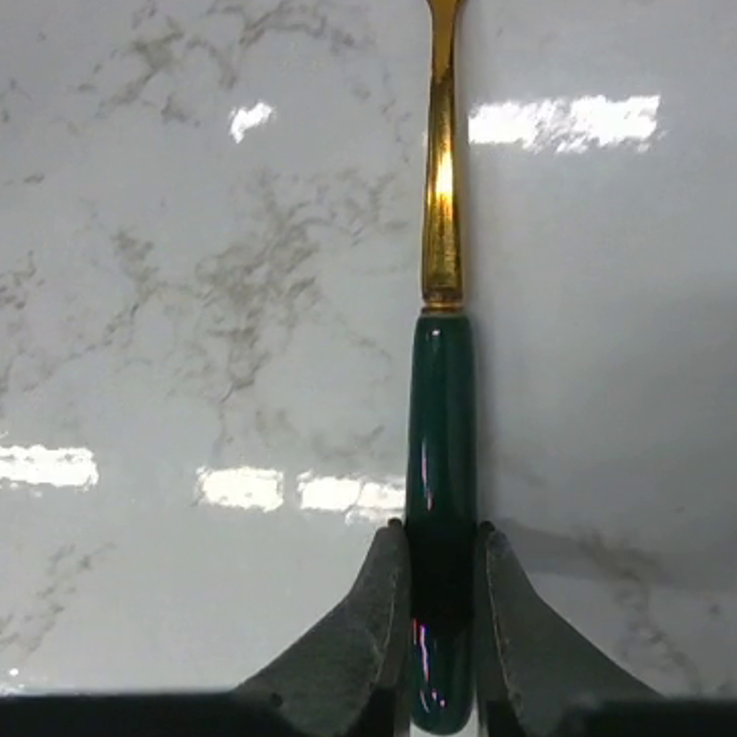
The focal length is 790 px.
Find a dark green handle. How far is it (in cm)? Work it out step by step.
Location: (443, 396)
Endpoints: (440, 313), (440, 733)
Span in the image = 733 - 313 = 420 px
True span ~ 7.9 cm
Distance from the camera = focal length * true span / span in the image = 790 * 7.9 / 420 = 14.9 cm
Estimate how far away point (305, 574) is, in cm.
16.3
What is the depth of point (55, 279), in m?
0.160
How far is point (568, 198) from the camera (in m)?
0.136
